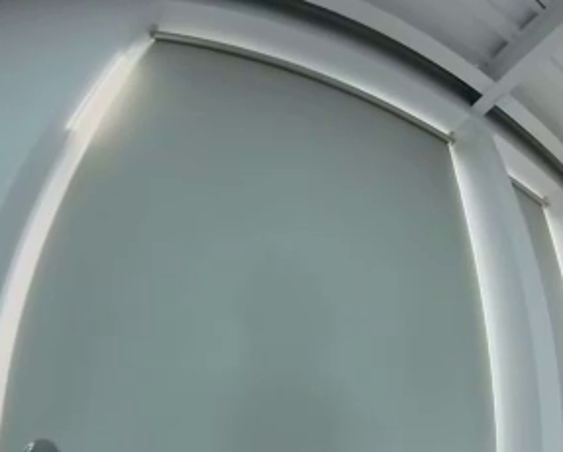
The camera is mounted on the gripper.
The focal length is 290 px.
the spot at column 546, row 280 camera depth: 137.0 cm
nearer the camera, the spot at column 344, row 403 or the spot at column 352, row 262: The spot at column 344, row 403
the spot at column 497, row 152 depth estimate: 145.9 cm
